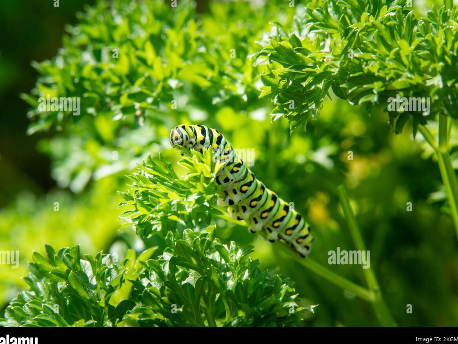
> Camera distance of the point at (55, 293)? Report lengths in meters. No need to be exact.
0.15 m
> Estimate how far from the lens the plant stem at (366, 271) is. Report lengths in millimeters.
166 mm
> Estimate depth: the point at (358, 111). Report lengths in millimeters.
213 mm
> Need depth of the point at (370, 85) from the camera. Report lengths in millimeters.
142 mm
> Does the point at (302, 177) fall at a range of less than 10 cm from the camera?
No
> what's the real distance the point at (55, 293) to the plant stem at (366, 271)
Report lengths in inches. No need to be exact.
3 in
